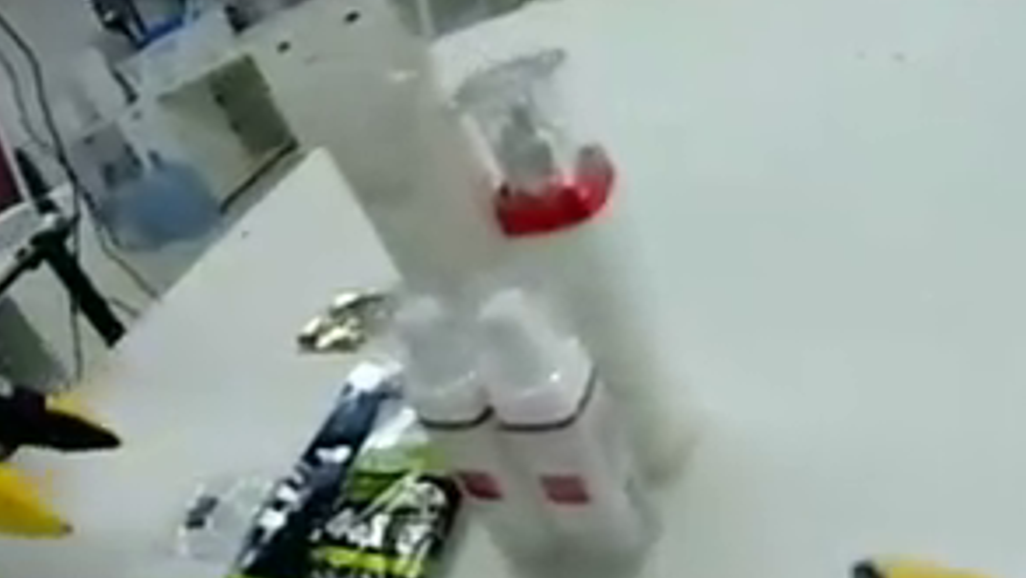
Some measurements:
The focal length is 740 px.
### Let's figure out how wide the small white bottle located at 551,401 is.
[A] 3.5 centimetres [B] 0.9 centimetres [C] 1.8 centimetres
[A] 3.5 centimetres

### How far is the small white bottle located at 551,401 from me, looking through this camera?
[A] 9.9 centimetres [B] 20.9 centimetres
[B] 20.9 centimetres

